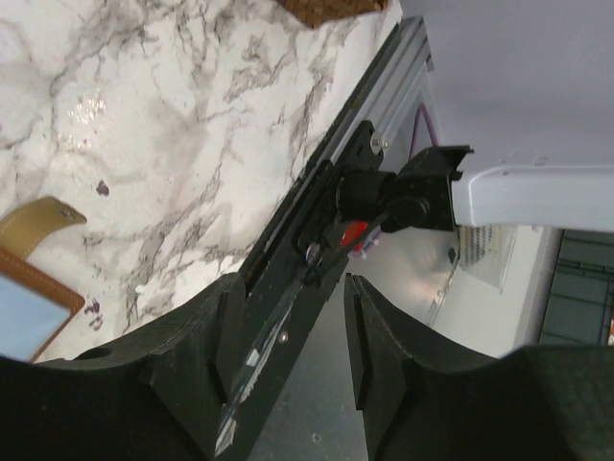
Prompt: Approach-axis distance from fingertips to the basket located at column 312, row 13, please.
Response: 288 millimetres more.

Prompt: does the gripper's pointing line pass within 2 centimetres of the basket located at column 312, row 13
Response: Yes

